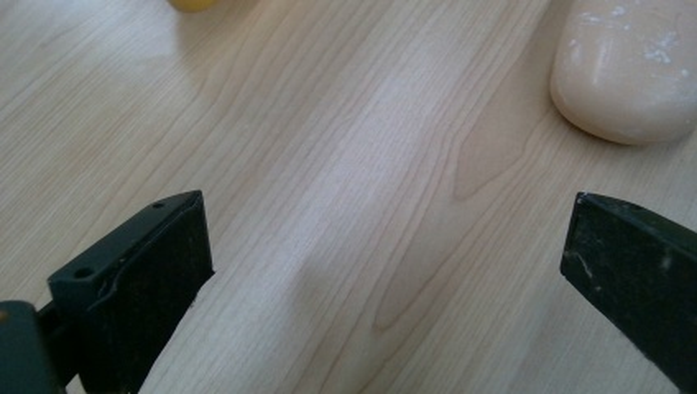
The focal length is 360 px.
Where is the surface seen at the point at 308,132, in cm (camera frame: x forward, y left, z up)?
(15.6, 1.8, 2.9)

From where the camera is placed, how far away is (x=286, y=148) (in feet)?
0.51

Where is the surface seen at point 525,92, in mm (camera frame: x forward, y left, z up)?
(151, -75, 45)

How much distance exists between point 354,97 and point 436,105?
3.6 centimetres

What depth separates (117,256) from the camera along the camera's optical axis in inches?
2.41

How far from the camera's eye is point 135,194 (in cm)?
15.7

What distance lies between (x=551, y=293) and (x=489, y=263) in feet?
0.08

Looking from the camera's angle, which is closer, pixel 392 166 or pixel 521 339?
pixel 521 339

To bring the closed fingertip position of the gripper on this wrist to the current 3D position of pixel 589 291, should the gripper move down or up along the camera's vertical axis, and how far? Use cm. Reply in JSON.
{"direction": "down", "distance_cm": 2.0}

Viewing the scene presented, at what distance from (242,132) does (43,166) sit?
0.10 meters

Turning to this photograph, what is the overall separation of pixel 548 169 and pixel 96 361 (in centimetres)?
15.0

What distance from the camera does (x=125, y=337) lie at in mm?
61

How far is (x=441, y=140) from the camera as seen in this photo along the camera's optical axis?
0.15m

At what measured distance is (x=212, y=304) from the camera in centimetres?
13.9

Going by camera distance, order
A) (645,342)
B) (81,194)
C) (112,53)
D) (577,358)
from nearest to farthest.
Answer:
(645,342)
(577,358)
(81,194)
(112,53)

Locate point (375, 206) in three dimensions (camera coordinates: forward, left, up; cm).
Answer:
(14.3, -1.1, -0.3)

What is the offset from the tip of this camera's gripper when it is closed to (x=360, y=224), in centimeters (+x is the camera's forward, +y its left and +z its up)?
(3.0, 0.5, -0.9)

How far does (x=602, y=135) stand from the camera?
0.13m

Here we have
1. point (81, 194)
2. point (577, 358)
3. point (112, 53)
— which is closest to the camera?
point (577, 358)

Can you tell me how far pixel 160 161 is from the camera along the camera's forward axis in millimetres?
160

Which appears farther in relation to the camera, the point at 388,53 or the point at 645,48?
the point at 388,53

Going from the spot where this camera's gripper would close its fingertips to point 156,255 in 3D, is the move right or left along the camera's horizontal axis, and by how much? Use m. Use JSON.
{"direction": "left", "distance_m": 0.047}

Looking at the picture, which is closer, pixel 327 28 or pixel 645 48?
pixel 645 48

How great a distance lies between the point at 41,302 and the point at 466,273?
172 millimetres

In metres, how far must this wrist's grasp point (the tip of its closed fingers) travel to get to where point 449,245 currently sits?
0.04

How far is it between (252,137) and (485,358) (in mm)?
128

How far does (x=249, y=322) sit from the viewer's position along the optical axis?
0.443 feet
